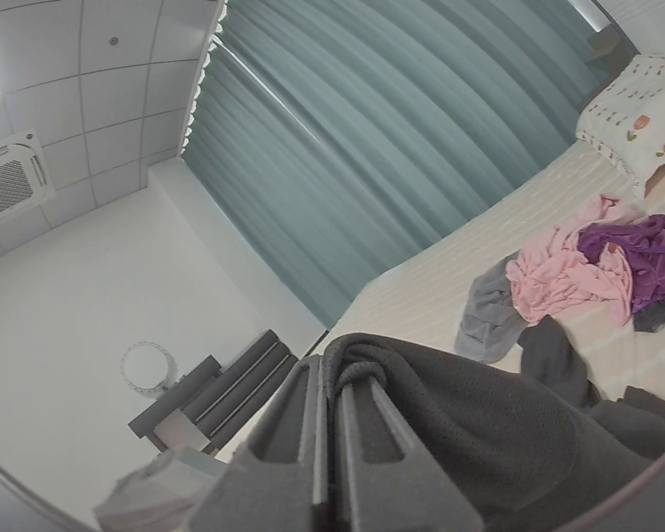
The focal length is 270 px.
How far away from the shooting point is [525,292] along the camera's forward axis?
0.485m

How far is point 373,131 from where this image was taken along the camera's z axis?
161.7 cm

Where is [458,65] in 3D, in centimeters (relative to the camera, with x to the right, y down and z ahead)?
(70.3, -105.5, 113.5)

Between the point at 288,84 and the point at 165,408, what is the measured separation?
287.2cm

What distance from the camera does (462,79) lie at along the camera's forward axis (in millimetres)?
1170

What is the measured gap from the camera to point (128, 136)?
206.4cm

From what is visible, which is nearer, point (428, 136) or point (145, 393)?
point (428, 136)

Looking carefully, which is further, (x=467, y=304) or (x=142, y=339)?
(x=142, y=339)

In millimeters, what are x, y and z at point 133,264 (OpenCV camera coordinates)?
(-2207, 58, 2593)

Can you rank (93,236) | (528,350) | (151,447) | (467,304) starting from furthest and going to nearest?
(93,236)
(151,447)
(467,304)
(528,350)

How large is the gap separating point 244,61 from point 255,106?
0.402m

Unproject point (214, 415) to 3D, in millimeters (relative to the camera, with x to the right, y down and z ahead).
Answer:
(-1042, 1391, 2231)

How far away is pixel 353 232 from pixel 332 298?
912 millimetres

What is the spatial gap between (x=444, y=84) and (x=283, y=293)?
8.365 feet

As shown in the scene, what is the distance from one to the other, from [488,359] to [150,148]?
340.3 cm

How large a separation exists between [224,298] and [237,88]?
87.63 inches

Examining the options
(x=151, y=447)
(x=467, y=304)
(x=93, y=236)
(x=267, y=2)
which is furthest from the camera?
(x=93, y=236)

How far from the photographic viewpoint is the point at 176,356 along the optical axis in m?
2.526

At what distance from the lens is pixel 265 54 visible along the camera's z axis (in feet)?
5.373

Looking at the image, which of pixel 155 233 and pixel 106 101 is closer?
pixel 106 101

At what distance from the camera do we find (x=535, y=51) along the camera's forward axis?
89.8cm

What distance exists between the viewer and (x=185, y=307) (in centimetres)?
274.7

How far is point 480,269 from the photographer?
32.59 inches
